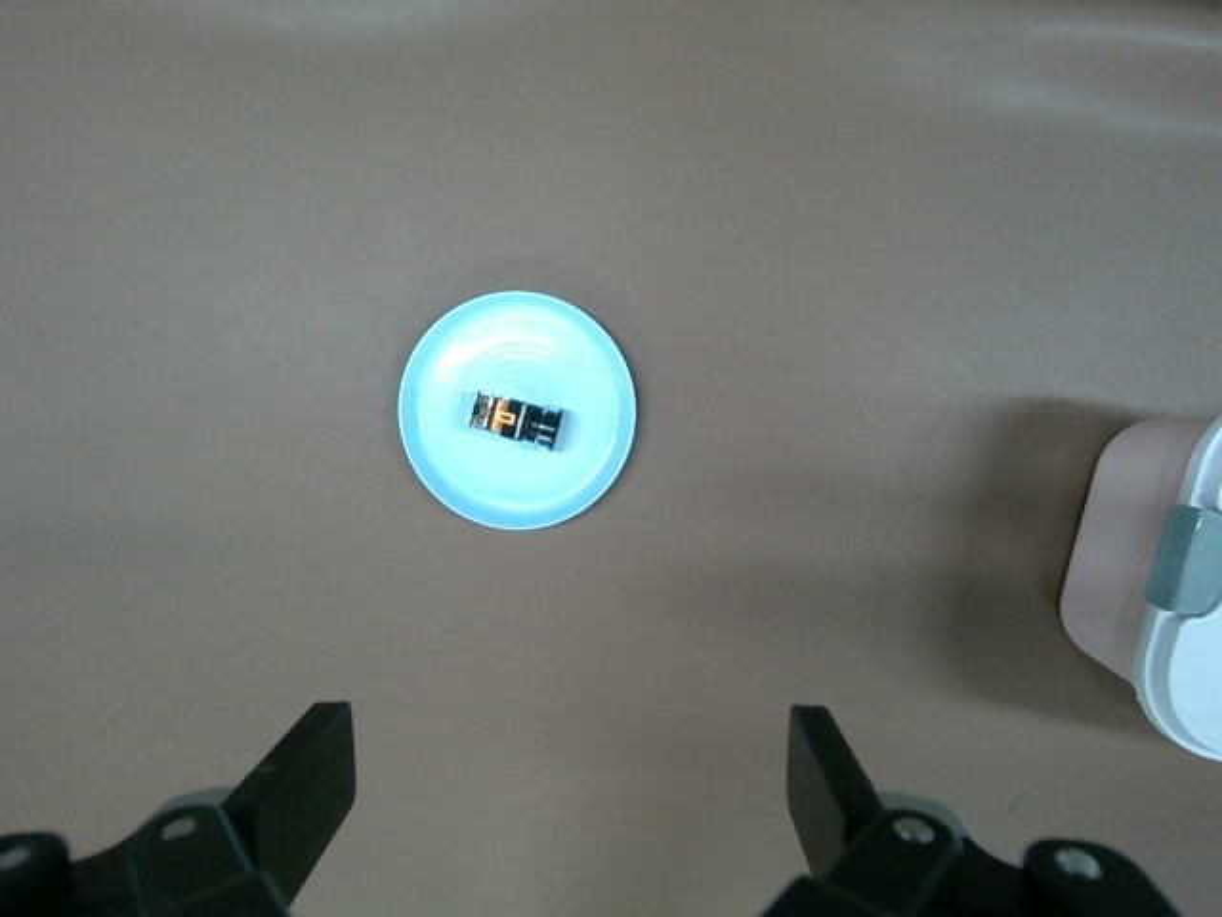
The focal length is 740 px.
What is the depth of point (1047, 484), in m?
0.596
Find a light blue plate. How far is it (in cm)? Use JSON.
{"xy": [527, 348], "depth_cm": 58.5}
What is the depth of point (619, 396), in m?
0.581
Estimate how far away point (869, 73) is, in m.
0.569
